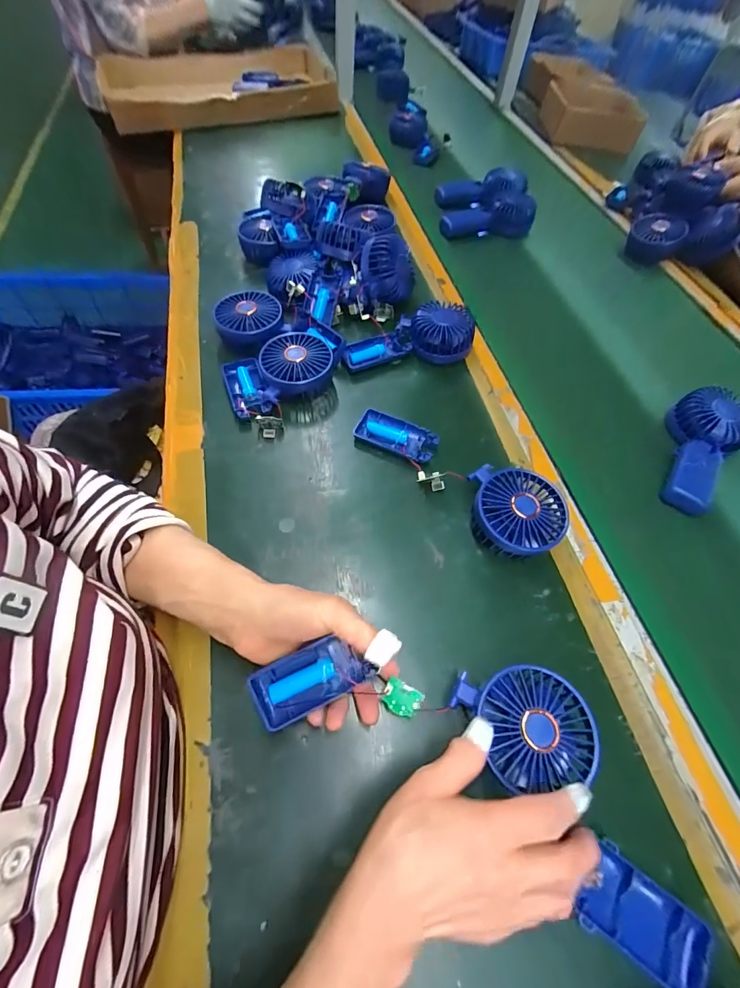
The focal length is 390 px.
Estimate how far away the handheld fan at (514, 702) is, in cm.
29.6
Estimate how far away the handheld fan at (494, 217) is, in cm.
70.9
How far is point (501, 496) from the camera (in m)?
0.394
